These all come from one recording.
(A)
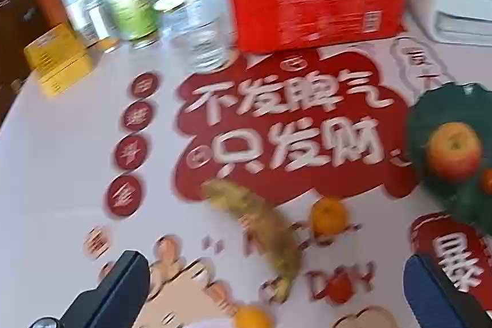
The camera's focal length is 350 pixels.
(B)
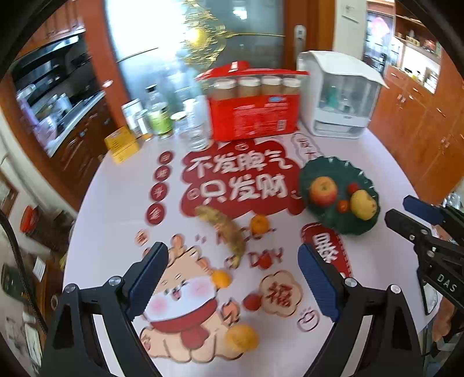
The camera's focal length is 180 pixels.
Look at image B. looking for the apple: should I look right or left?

Right.

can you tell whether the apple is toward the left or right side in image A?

Right.

